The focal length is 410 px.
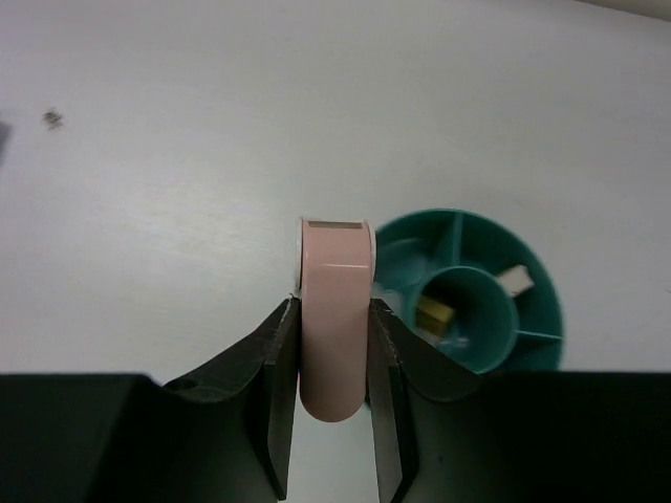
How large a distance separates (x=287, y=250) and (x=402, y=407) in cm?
29.6

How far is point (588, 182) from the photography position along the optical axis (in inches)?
15.14

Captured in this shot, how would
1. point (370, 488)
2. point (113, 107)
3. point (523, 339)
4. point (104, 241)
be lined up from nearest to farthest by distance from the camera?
point (523, 339)
point (370, 488)
point (104, 241)
point (113, 107)

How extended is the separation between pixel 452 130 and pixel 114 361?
0.358 metres

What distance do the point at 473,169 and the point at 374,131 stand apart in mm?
98

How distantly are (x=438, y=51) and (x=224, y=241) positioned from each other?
11.00 inches

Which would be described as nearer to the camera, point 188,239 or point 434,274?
point 434,274

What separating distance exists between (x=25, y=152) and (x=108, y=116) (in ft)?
0.255

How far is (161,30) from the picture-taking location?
0.399 metres

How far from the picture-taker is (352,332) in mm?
131

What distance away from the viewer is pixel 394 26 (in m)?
0.412

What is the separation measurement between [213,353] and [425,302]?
0.176 m

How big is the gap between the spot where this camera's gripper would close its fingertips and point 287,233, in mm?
217

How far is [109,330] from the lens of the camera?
0.334 meters

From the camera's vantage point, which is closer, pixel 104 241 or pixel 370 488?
pixel 370 488

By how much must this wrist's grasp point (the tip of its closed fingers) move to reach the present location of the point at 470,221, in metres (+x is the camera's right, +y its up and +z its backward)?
(0.093, 0.040, -0.128)

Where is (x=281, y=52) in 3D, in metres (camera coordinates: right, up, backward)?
(-0.049, 0.192, -0.399)

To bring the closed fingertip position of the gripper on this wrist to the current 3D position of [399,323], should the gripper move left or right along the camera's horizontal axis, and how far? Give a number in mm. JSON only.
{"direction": "right", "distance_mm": 19}

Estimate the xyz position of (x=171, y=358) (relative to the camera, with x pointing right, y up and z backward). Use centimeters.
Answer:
(-12.9, -8.8, -33.2)

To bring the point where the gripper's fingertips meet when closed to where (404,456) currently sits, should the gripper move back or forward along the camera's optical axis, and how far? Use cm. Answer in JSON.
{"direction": "back", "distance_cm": 8.7}

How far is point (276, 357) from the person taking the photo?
8.9 cm

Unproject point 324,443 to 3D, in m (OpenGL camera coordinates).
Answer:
(-0.006, -0.152, -0.323)

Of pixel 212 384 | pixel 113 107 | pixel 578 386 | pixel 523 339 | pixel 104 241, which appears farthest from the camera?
pixel 113 107

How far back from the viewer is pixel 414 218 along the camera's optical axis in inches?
10.94

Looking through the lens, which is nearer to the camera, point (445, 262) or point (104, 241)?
point (445, 262)

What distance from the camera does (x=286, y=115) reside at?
15.15 inches

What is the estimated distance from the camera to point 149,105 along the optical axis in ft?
1.249
